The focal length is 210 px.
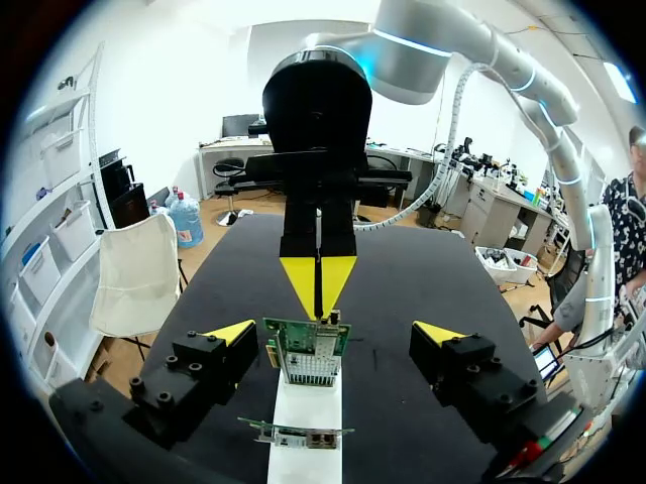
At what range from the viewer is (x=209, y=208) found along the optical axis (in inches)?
91.51

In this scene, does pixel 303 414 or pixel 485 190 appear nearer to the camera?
pixel 303 414

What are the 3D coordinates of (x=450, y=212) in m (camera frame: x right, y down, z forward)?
(1.425, -0.418, 2.268)

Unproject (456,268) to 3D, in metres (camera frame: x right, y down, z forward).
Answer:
(0.303, 0.054, 0.455)

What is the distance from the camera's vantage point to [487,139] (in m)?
2.146

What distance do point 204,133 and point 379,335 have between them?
3032mm

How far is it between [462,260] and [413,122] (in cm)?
261.7

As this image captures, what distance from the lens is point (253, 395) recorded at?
205 mm

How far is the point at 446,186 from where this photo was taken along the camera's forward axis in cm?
217.1

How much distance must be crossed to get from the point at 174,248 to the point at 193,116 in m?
2.134

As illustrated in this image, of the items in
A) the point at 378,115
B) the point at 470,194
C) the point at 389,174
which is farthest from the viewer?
the point at 378,115

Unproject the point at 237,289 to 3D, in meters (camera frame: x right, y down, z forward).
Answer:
(-0.171, 0.078, 0.350)

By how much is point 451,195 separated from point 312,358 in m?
2.515

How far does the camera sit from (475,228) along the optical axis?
162.7cm

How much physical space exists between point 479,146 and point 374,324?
10.429ft

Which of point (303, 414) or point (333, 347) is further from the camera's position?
point (303, 414)

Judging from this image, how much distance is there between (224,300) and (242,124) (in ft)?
9.964

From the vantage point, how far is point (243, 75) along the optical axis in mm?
2087

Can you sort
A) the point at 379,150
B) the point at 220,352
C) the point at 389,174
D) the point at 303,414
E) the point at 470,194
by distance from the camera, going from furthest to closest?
the point at 379,150 > the point at 470,194 > the point at 303,414 > the point at 389,174 > the point at 220,352

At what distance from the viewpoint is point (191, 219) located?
5.065 ft

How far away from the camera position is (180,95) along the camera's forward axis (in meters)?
1.442

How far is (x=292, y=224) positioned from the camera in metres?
0.135

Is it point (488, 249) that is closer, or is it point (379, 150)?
point (488, 249)
